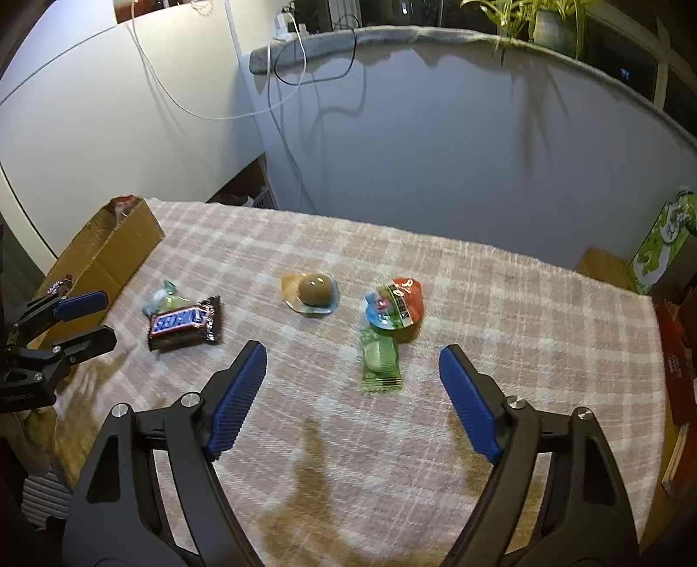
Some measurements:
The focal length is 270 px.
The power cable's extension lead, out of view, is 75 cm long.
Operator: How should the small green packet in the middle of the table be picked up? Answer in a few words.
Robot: Gently, without crushing it.
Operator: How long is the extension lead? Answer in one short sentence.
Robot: The extension lead is 75 cm long.
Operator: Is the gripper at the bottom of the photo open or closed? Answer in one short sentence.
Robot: The gripper is open.
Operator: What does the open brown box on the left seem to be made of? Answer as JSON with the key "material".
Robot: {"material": "cardboard"}
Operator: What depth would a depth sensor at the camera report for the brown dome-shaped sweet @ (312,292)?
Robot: Roughly 0.199 m.
